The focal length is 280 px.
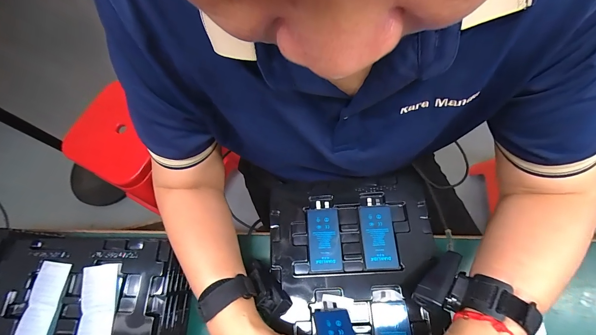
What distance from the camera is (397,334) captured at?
0.333 meters

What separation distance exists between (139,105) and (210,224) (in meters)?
0.156

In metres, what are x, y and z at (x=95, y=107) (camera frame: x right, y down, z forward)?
(-0.642, -0.191, 0.874)

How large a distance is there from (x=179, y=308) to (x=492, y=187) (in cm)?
111.9

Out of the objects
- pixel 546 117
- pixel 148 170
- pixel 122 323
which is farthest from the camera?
pixel 148 170

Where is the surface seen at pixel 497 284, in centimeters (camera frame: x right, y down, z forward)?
(18.9, 11.2, 26.1)

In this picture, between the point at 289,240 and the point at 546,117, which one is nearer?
the point at 546,117

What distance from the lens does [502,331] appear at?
0.780 ft

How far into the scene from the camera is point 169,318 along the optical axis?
0.339 meters

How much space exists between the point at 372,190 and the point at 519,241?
0.572ft

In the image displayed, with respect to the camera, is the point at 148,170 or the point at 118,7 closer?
the point at 118,7

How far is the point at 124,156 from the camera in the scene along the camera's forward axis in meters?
0.993

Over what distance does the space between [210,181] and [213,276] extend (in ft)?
0.402

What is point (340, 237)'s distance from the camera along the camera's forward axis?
382 mm

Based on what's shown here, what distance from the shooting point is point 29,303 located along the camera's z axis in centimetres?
33.3

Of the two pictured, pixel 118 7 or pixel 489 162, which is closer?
pixel 118 7

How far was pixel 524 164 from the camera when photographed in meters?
0.277

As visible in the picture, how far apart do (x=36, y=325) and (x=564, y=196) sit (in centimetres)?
59.9

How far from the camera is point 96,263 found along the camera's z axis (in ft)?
1.125

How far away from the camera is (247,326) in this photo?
269 mm

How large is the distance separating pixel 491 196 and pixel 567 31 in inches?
40.10

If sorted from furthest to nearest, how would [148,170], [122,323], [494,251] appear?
[148,170] → [122,323] → [494,251]

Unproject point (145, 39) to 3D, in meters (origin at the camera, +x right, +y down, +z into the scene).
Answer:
(-0.118, -0.099, 0.213)
